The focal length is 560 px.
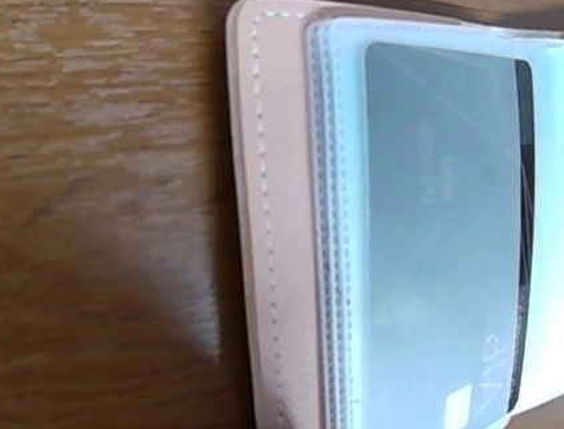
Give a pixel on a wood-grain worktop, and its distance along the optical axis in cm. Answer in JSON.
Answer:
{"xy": [16, 17], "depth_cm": 6.4}

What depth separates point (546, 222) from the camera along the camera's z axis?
0.118m

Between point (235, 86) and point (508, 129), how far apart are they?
0.196 ft

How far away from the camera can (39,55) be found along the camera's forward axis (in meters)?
0.067

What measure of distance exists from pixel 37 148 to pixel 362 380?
6.6cm

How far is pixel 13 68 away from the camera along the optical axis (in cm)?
6.5

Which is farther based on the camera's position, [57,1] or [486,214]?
[486,214]

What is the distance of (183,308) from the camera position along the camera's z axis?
83mm

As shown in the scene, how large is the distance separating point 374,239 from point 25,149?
0.057 meters

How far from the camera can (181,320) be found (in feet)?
0.270

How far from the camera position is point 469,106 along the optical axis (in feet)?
0.333

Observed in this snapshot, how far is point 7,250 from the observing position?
67mm

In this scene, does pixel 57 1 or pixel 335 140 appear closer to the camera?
pixel 57 1

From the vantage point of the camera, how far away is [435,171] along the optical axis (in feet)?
0.323

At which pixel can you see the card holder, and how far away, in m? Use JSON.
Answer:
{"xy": [267, 189], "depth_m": 0.084}

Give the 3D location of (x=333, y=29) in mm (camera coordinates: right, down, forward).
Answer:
(8, -29, 86)

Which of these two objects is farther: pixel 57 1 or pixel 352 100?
pixel 352 100

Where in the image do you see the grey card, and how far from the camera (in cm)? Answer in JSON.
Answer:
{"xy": [437, 242], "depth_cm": 10.0}

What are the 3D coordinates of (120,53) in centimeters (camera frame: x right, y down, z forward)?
(-2.3, -2.2, 7.3)

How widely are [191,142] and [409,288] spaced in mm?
46
